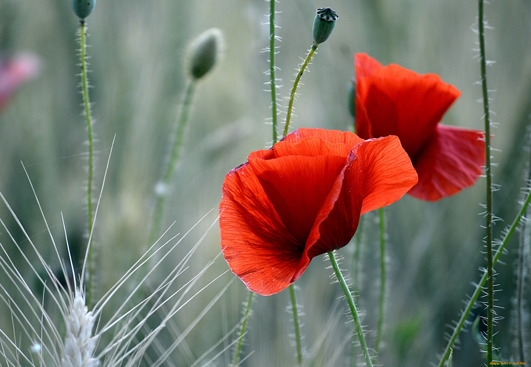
Depth estimate for the red poppy flower at (305, 202), please. In cm, please. Number only.
20.3
Find the depth of the poppy petal at (255, 235). In cm, please. Number only.
20.6
The green seed pod at (204, 53) and the crinkled red petal at (360, 193): which one is nearer to the camera?
crinkled red petal
Can you tell how much farther the camera is from the spot at (103, 281) than from the spot at (263, 164) in cm? Number only.
15.6
I want to know how far the spot at (127, 164) is from the camera. In cm, please. Number only.
40.2
Determine the distance from the poppy petal at (255, 235) to the crinkled red petal at (360, 193). In cm, please. Number only.
3.2
